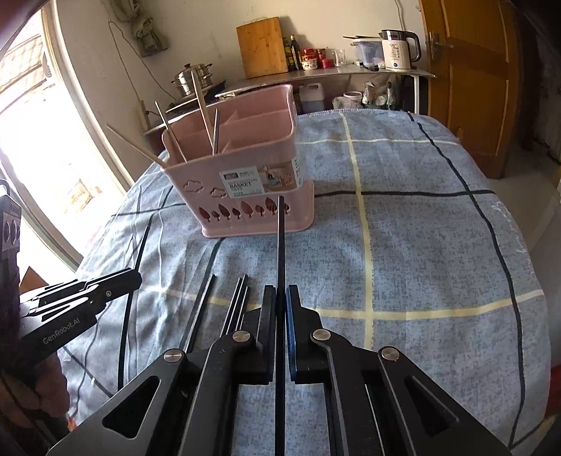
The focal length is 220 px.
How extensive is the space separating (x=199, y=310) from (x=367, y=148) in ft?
1.116

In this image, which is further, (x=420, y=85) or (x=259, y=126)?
(x=420, y=85)

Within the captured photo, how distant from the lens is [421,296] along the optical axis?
0.157m

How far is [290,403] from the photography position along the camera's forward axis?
5.03 inches

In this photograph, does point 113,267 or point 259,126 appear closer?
point 259,126

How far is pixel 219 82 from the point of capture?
1.278 metres

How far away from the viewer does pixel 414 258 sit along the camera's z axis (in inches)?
7.15

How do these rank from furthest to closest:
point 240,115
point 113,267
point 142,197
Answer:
point 142,197
point 113,267
point 240,115

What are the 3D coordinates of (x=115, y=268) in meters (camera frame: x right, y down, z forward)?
(-0.275, 0.063, 0.286)

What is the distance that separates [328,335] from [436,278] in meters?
0.152

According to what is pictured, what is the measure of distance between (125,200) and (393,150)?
0.586 meters

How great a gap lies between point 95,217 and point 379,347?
11.109 feet

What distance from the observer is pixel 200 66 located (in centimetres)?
107.8

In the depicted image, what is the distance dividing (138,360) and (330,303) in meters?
0.215

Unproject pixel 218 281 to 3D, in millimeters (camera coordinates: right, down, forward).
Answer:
(-66, 56, 224)

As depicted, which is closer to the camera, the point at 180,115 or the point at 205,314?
the point at 205,314

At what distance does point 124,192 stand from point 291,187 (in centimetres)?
156.8

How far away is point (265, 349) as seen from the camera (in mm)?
73

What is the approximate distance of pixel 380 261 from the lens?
191 mm

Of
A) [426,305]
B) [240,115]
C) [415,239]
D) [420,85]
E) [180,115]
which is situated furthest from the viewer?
[180,115]

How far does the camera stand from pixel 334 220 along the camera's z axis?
243 millimetres

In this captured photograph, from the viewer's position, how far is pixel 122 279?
146 mm

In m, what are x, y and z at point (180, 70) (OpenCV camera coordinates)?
(-0.783, -1.258, 1.278)
